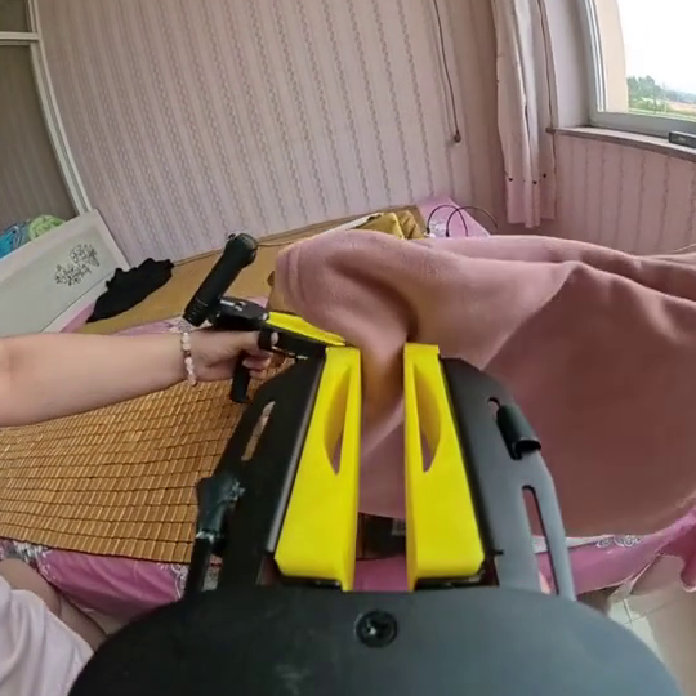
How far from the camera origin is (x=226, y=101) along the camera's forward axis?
1758 millimetres

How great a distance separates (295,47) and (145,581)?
2345 millimetres

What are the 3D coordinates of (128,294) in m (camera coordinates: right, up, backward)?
(-1.214, 0.290, -1.783)

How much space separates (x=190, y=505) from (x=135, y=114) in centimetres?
229.6

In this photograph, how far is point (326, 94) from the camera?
1.771 meters

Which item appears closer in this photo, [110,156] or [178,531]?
[178,531]

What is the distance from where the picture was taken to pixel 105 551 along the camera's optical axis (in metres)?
0.523

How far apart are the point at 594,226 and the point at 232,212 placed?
207.3cm

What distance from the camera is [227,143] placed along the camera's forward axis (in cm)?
190.7

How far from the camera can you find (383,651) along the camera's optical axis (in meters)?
0.041

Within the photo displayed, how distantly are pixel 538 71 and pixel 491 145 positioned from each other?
0.565m

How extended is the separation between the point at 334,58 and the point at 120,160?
4.779 ft

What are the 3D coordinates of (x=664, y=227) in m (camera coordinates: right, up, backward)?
(1.150, 0.447, -0.957)

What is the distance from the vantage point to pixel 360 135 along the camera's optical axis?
191.7 cm

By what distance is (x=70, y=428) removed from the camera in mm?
882

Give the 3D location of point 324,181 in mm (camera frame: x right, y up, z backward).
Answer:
(-157, 1014, -2068)

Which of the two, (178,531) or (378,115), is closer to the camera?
(178,531)

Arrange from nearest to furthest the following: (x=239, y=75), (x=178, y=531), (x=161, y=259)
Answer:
(x=178, y=531)
(x=239, y=75)
(x=161, y=259)

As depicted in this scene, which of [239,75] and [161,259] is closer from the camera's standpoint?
[239,75]

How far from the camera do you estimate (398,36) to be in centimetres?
156.9

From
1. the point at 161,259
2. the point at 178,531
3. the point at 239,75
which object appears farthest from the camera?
the point at 161,259

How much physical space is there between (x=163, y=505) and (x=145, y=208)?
2.163m

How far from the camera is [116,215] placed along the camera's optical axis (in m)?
2.091
